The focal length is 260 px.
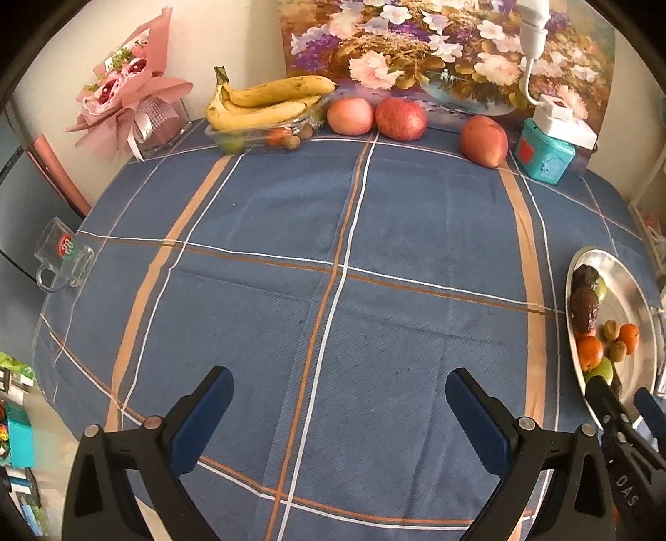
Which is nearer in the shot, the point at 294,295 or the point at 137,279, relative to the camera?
the point at 294,295

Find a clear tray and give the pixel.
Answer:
[233,135]

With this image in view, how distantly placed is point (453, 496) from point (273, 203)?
34.6 cm

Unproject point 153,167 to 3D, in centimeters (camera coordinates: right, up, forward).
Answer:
(-38.1, 25.9, 38.4)

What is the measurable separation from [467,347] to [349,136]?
32.8 cm

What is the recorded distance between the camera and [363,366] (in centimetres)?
19.6

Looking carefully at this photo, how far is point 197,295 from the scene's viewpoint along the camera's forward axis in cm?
23.6

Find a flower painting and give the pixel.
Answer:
[437,50]

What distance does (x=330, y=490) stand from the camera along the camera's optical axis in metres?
0.152

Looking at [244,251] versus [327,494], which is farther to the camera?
[244,251]

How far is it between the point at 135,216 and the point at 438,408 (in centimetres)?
49.2

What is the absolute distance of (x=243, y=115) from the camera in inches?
11.40

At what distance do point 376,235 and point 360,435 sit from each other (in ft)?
0.600

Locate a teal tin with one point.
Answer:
[543,156]

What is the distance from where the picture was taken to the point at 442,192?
26.7 cm

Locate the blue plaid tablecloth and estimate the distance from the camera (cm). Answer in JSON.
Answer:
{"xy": [375, 233], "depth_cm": 24.9}

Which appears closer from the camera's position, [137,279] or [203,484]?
[203,484]

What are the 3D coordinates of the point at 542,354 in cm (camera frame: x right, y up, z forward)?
(19.6, -6.0, 17.9)

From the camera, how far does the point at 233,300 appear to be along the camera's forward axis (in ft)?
0.755

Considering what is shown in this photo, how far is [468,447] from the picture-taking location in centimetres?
15.6

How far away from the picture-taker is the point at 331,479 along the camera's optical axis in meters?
0.156
